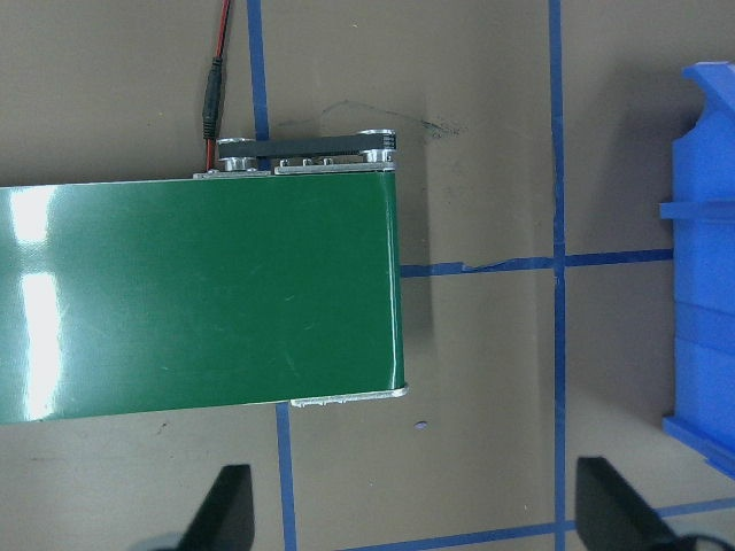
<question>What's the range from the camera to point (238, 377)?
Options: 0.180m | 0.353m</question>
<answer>0.353m</answer>
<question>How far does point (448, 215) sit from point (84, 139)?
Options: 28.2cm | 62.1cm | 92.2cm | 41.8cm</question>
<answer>28.2cm</answer>
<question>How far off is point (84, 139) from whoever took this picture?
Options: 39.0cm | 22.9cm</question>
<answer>39.0cm</answer>
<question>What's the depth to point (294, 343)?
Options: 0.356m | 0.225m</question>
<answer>0.356m</answer>
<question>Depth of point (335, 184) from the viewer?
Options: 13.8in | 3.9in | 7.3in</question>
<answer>13.8in</answer>
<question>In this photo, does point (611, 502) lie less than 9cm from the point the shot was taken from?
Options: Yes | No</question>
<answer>No</answer>
